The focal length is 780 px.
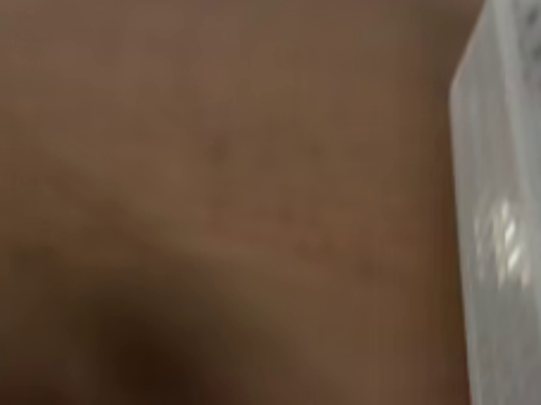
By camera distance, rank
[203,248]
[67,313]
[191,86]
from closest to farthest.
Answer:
[67,313] < [203,248] < [191,86]

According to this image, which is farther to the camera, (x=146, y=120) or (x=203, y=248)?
(x=146, y=120)

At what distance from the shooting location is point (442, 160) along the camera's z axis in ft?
1.389

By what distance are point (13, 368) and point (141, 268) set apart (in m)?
0.072

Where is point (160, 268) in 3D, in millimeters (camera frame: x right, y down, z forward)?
(-50, 30, 347)

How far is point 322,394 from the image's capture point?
0.328 meters

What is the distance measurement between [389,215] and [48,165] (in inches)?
6.68

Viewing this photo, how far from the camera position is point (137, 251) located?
35.0cm

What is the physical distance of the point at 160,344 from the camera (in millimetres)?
325

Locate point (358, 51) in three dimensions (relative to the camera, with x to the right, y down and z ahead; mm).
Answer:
(50, -88, 464)

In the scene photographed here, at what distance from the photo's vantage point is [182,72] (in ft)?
1.393

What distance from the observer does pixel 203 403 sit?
31.3 centimetres

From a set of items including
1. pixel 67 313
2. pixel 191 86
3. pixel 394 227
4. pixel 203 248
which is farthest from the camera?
pixel 191 86

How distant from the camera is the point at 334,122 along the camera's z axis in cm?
42.5

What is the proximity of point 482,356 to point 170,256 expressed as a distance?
144mm

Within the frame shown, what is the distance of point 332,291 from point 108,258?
104 mm

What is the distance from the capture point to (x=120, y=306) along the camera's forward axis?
0.331 metres

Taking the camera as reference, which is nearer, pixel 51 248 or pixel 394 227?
pixel 51 248

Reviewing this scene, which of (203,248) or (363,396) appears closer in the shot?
(363,396)

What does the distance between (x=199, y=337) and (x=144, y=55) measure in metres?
0.173

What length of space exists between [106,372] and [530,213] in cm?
18.0

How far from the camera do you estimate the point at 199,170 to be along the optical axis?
15.17 inches

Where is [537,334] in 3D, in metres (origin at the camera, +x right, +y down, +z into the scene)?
(0.094, 0.048, 0.283)
